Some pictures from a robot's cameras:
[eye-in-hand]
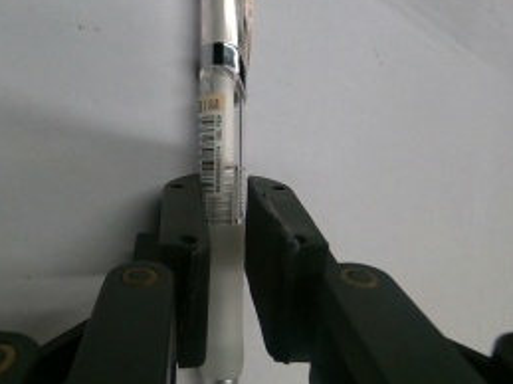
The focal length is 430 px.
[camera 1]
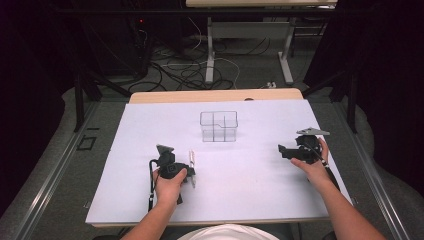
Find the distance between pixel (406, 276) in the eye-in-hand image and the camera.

Somewhere near 187 millimeters.

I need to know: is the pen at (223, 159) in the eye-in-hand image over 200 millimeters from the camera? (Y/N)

N

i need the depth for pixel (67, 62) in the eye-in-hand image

The camera is 89 millimeters from pixel (67, 62) in the eye-in-hand image.

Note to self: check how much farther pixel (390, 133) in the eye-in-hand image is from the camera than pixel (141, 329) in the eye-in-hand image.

My estimate is 119 millimeters.

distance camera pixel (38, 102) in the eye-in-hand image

Its depth is about 84 millimeters.

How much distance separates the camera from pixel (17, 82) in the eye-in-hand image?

Around 81 millimeters.

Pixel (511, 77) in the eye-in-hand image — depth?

257 millimeters or so.

